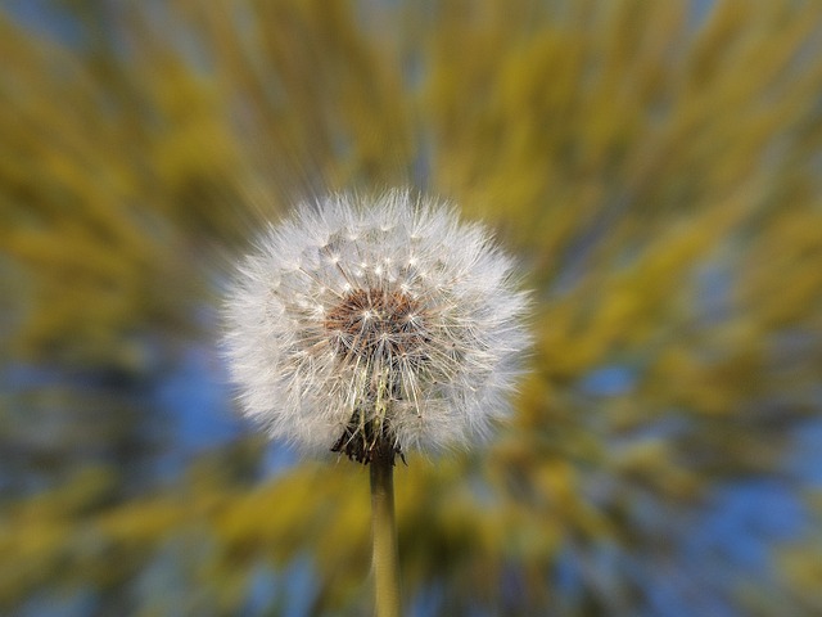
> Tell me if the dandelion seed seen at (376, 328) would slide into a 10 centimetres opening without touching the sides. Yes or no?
Yes.
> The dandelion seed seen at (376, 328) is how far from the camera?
Approximately 6.1 inches.
